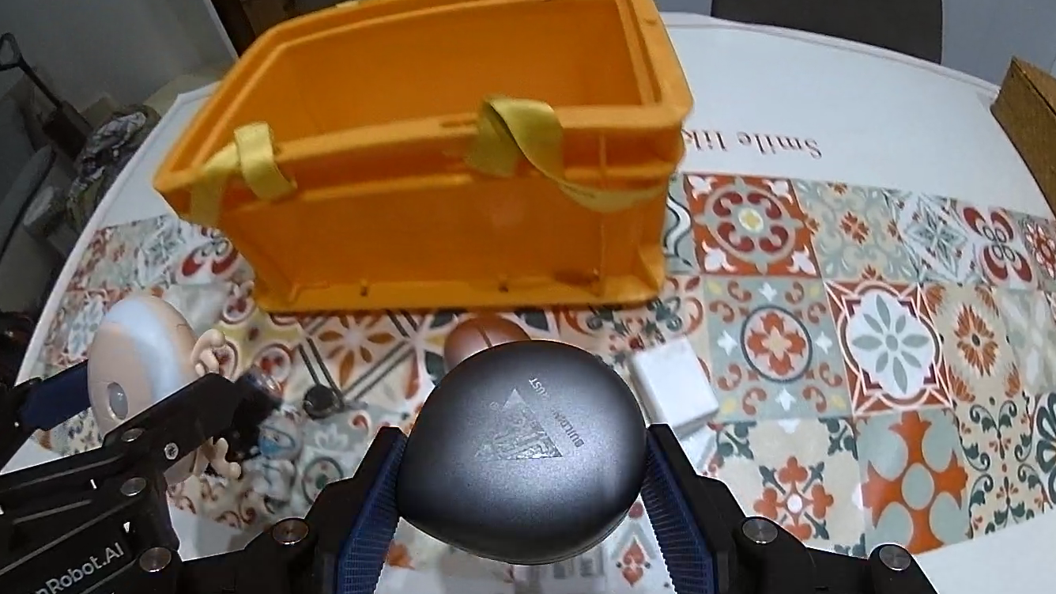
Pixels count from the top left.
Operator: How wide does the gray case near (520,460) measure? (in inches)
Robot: 2 inches
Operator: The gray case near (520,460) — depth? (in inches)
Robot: 4 inches
